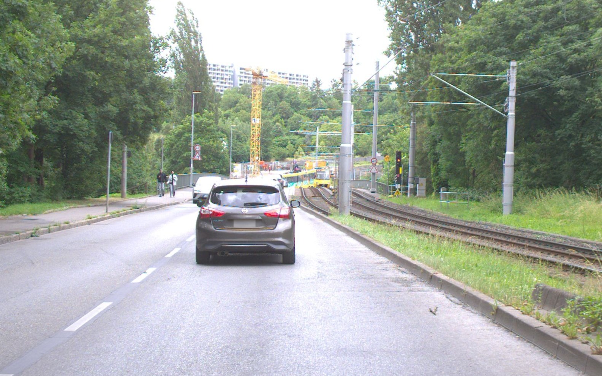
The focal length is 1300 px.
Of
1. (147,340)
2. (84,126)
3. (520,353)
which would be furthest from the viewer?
(84,126)

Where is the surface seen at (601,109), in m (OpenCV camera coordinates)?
(13.82, -3.61, 59.90)

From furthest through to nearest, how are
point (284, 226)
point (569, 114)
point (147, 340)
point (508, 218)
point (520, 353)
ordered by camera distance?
1. point (569, 114)
2. point (508, 218)
3. point (284, 226)
4. point (147, 340)
5. point (520, 353)

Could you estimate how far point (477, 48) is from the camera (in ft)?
218

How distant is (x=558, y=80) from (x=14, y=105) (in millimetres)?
32077

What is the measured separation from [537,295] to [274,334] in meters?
4.32

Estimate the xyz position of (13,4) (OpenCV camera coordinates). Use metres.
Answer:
(-6.88, -4.36, 31.14)

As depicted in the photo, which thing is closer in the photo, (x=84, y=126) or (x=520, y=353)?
(x=520, y=353)

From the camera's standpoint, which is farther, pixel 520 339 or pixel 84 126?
pixel 84 126

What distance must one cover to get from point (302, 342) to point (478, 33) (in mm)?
66661

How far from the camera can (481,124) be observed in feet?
254

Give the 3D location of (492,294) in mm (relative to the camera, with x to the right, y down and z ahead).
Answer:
(2378, 1315, 16164)

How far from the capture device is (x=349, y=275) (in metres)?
21.5

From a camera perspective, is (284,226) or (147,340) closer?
(147,340)

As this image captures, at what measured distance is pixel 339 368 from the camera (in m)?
11.0

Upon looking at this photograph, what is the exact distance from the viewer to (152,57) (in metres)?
59.2

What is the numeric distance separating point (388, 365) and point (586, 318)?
2325 mm

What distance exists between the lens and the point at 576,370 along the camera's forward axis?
35.7ft

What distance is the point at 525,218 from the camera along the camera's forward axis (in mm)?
56250

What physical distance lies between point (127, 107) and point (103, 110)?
7.94m

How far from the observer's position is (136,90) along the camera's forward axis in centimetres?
5893

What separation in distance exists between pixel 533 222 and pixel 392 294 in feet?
125

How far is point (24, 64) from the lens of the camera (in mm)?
28858
